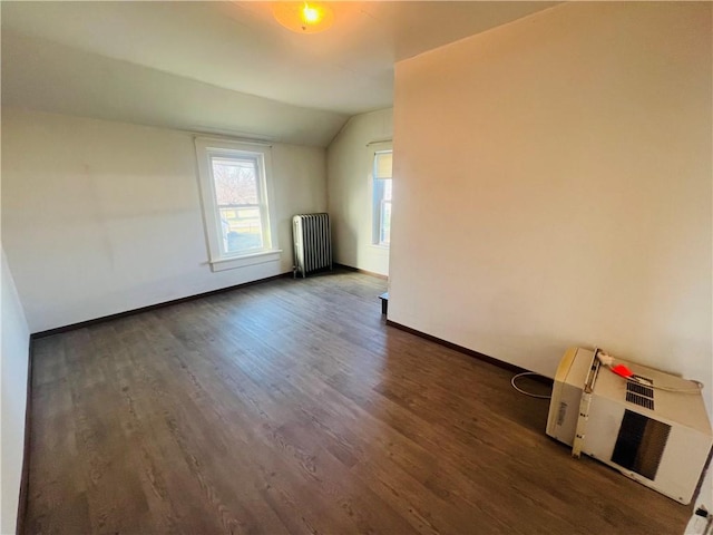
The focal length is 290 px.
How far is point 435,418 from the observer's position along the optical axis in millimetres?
1769

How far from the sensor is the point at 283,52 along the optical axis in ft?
7.23

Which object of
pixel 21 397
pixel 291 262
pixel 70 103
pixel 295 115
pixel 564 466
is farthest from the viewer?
pixel 291 262

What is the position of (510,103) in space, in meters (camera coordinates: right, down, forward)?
(1.01, -1.08, 1.89)

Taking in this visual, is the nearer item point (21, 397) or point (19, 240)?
point (21, 397)

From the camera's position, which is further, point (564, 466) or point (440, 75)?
point (440, 75)

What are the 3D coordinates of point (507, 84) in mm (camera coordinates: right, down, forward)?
(988, -1199, 1880)

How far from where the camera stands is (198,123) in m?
3.25

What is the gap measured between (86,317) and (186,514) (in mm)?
2739

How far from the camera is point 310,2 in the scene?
142 cm

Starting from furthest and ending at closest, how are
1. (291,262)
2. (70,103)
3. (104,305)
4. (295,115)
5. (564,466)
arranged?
(291,262), (295,115), (104,305), (70,103), (564,466)

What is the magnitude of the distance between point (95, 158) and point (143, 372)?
2160mm

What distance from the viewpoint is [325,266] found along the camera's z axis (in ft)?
16.4

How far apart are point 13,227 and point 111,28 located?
1.97 m

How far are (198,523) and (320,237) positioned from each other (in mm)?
3893

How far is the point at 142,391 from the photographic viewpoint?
6.64ft

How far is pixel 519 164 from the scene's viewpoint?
75.5 inches

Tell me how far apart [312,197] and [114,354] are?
3327mm

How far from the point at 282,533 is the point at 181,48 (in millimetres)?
3023

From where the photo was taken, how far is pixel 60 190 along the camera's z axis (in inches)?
105

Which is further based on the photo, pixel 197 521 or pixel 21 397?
pixel 21 397

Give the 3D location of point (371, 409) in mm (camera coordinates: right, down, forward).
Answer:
(96, 910, 1840)

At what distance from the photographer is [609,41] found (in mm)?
1520
